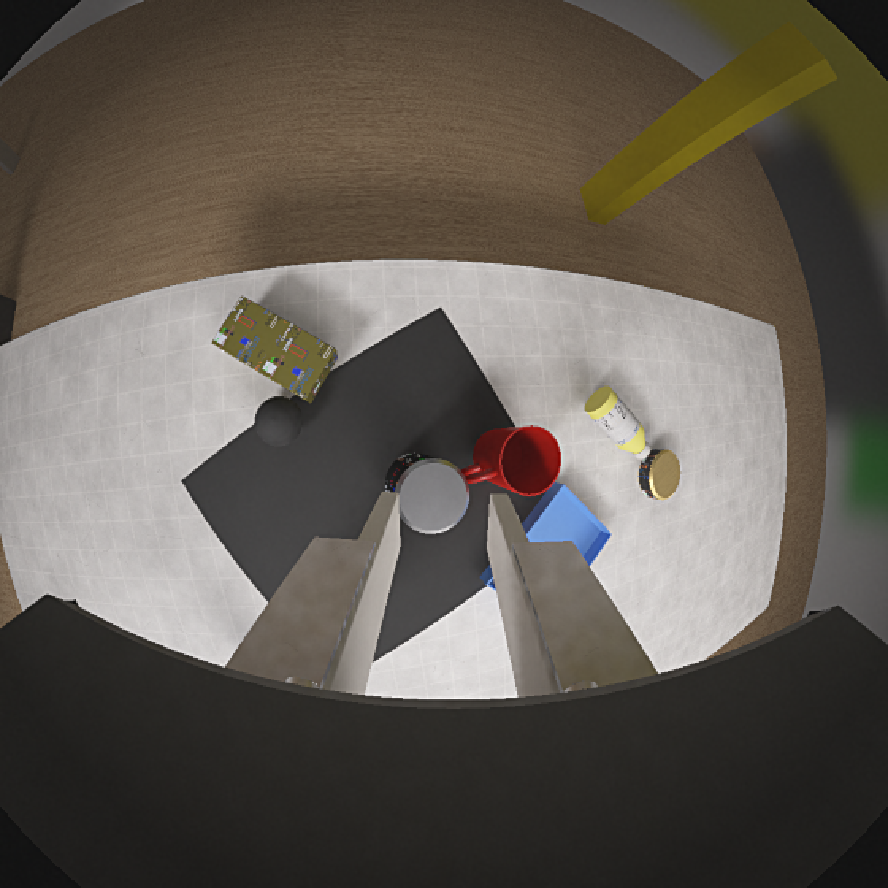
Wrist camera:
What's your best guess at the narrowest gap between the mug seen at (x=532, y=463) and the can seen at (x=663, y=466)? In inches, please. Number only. 9
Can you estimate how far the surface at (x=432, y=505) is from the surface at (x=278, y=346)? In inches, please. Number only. 9
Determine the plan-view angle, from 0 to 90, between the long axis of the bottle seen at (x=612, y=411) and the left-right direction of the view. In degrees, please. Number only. 39
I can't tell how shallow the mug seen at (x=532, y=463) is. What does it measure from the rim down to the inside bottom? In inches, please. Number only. 4
